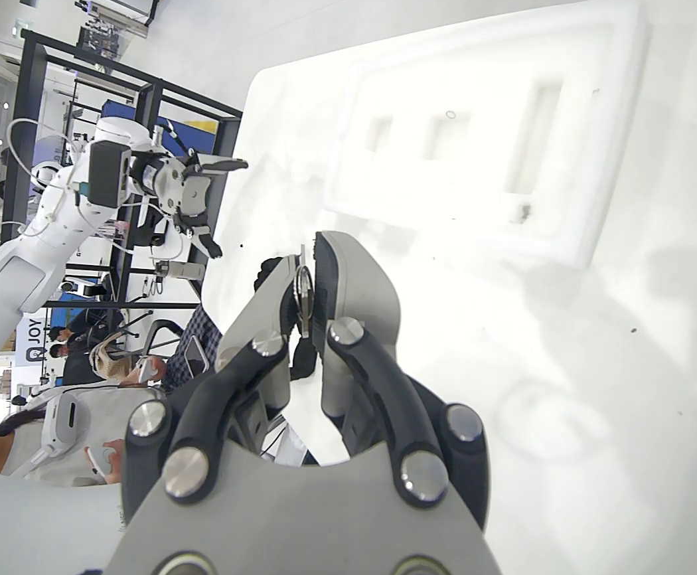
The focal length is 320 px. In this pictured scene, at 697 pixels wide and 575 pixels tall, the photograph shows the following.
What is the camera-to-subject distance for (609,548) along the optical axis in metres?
0.250

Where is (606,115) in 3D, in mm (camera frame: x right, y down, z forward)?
(190, -124, 224)

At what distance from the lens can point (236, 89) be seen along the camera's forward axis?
197.8 cm

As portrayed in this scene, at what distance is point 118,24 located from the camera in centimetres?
393.5

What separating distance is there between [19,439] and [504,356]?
1047 millimetres

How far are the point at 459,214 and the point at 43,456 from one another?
99.5 centimetres

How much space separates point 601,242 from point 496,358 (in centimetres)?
13.4

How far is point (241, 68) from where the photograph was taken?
76.72 inches

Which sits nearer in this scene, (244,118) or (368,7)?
(244,118)

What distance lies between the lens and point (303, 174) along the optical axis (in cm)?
52.6

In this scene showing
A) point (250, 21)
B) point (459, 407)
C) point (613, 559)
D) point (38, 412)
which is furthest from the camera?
point (250, 21)

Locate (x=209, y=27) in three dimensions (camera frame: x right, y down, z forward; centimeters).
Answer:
(-125.0, -234.0, 247.4)

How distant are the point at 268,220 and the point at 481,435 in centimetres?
57.8

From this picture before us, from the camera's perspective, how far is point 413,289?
14.96 inches

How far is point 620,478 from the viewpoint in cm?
24.8

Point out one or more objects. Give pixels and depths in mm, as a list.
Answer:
- small silver metal key (303,280): 114 mm

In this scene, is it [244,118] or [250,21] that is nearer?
[244,118]

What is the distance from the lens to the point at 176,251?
260.6cm
